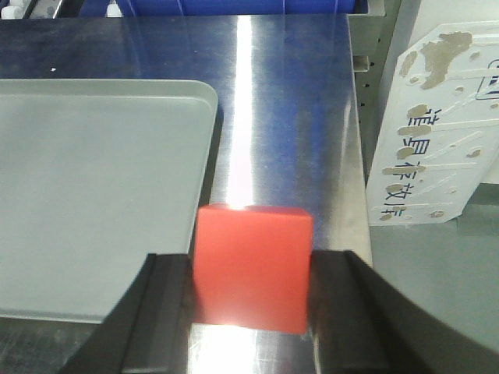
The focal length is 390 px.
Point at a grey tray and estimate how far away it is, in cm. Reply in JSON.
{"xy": [103, 157], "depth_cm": 36.6}
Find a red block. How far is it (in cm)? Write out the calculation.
Pixel: (252, 255)
Endpoints: (193, 264), (308, 271)
Size in the image = √((308 − 193)² + (271 − 264)²) = 115 px
Physical size ≈ 3.1 cm
Distance = focal length × physical size ÷ size in the image = 390 × 3.1 ÷ 115 = 10.5 cm
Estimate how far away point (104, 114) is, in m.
0.40
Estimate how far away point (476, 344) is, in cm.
6.6
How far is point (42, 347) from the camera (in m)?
0.27
